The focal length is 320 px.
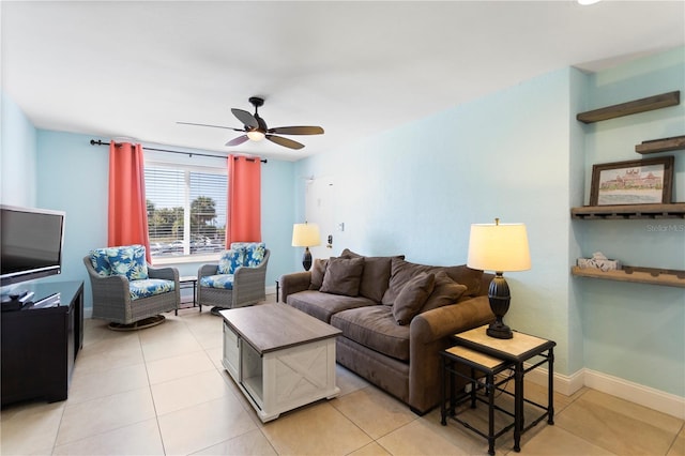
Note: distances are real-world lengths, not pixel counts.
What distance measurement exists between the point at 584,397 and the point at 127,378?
3592 millimetres

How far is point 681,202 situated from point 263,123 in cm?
316

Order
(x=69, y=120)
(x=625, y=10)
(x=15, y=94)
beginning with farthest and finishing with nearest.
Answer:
1. (x=69, y=120)
2. (x=15, y=94)
3. (x=625, y=10)

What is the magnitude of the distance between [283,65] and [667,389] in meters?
3.56

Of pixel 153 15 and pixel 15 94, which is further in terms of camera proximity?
pixel 15 94

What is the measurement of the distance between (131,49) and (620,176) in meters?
3.61

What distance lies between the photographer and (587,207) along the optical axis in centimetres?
239

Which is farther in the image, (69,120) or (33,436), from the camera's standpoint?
(69,120)

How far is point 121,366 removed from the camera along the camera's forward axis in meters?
2.89

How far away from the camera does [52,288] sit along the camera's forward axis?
3000 millimetres

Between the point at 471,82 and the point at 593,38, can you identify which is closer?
the point at 593,38

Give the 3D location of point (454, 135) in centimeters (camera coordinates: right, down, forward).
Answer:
(113, -93, 327)

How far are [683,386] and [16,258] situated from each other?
4793 millimetres

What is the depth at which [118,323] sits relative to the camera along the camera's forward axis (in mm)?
3953

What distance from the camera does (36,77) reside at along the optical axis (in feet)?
8.65

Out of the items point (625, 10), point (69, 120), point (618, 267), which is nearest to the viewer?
point (625, 10)

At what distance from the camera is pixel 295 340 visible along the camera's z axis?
2203mm

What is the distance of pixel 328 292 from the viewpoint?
3658 mm

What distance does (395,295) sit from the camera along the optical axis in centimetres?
310

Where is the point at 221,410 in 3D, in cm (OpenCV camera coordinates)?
(-84, 126, 223)

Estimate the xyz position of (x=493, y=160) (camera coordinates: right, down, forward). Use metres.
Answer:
(1.37, -0.61, 2.92)

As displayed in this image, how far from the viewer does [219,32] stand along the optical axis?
2.02 m

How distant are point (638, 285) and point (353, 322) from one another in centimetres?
211
